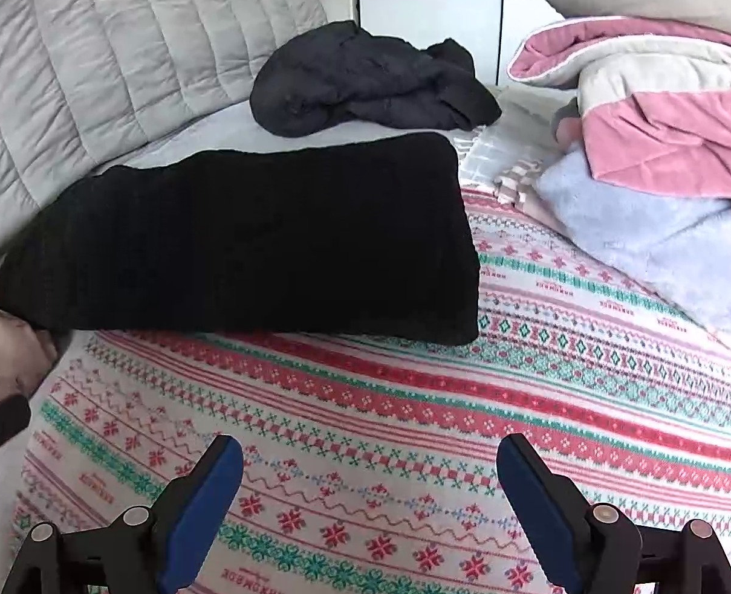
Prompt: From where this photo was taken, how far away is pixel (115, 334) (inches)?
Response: 11.7 inches

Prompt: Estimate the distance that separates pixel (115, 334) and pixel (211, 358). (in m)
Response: 0.111 metres

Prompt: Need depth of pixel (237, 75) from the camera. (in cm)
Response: 77.9 centimetres

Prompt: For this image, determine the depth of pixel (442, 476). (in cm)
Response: 21.8 centimetres

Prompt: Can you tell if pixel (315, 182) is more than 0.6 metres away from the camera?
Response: no

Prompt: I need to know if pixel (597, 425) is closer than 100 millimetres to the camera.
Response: no

